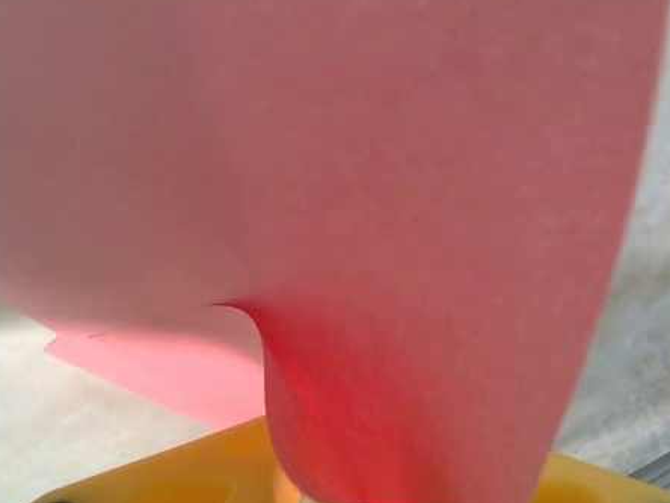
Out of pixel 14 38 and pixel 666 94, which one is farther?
pixel 666 94

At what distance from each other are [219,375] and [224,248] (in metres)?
0.029

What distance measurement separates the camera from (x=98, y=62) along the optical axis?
0.266 feet

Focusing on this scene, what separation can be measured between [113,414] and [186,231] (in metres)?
0.044

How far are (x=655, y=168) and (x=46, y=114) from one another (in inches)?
6.91

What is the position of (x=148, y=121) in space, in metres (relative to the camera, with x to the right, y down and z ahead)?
(-0.028, -0.020, 0.089)

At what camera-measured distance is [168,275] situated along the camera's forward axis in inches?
4.18

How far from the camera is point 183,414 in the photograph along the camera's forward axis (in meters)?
0.132

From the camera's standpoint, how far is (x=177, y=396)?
0.126 metres

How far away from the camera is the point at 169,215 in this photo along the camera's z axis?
10.1cm

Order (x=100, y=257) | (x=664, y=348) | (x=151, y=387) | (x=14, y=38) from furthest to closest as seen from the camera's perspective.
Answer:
(x=664, y=348)
(x=151, y=387)
(x=100, y=257)
(x=14, y=38)

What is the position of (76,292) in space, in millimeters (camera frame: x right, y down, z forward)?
(-43, 7, 100)

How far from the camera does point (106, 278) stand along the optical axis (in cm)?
10.1

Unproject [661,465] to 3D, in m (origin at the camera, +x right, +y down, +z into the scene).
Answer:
(0.250, 0.164, 0.447)

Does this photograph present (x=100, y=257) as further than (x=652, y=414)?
No

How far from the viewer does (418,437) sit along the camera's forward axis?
2.65 inches

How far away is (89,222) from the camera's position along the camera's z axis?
0.094 meters

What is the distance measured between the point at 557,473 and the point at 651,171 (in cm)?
14.4

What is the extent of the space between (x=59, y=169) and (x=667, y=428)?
16.48 inches

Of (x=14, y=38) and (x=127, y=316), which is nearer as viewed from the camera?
(x=14, y=38)

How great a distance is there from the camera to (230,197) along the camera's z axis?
0.105 meters

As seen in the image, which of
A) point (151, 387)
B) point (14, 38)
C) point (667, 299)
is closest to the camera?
point (14, 38)
